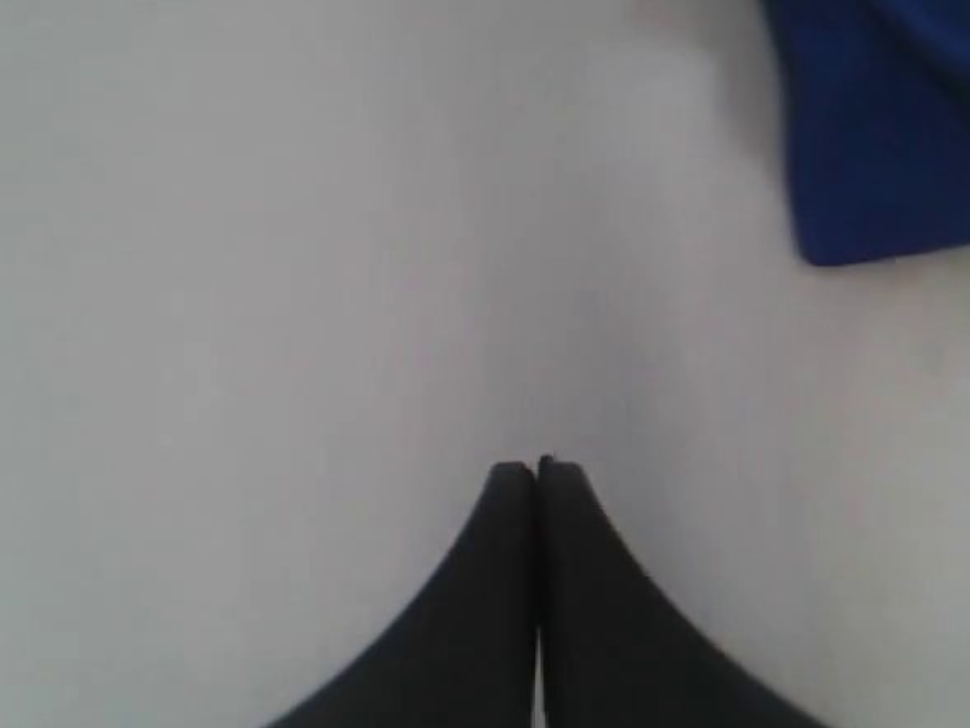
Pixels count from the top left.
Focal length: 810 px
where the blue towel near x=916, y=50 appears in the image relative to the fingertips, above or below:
Above.
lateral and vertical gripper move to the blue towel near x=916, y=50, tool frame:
0.145 metres to the right; 0.054 metres up.
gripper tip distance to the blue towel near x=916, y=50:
0.269 metres.
